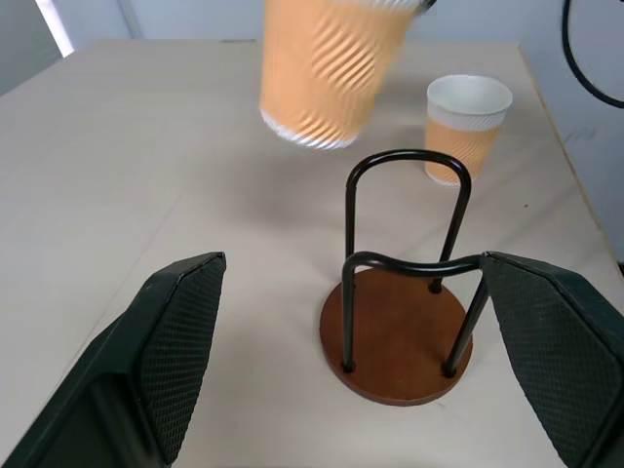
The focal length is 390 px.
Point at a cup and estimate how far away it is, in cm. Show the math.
Pixel: (455, 111)
Edge pixels: (427, 105), (495, 135)
Size in the image = sqrt((495 - 427)^2 + (135 - 105)^2) = 74 px
Actual size ≈ 6.6 cm
Depth = focal length * actual size / size in the image = 390 * 6.6 / 74 = 34.8 cm
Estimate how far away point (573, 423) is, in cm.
6.7
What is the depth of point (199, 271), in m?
0.085
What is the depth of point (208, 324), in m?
0.090
